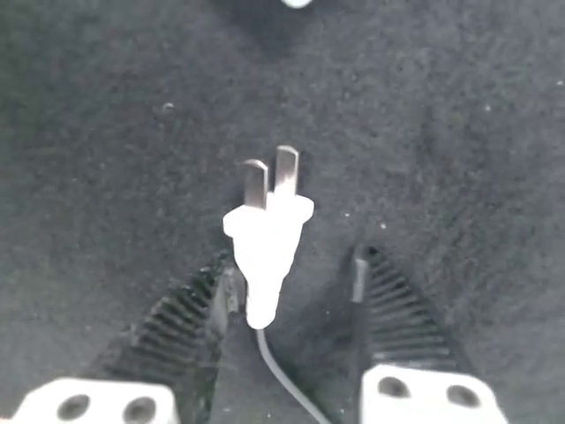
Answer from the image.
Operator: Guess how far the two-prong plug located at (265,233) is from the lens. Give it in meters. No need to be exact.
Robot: 0.11 metres
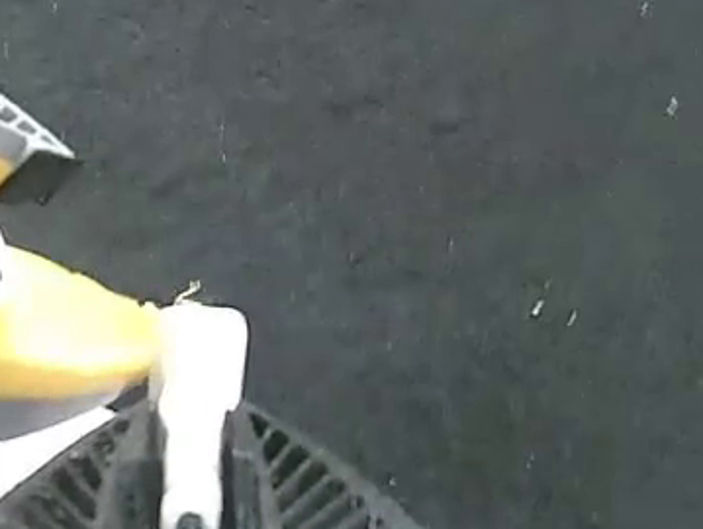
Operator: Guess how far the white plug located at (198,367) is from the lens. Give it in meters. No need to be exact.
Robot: 0.13 metres
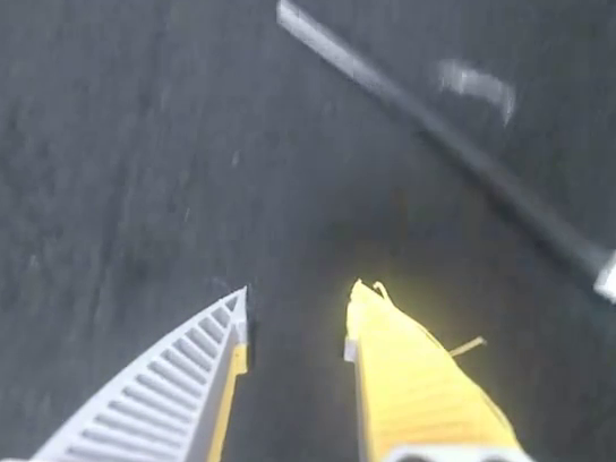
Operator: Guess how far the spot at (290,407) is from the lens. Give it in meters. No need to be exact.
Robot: 0.16 metres
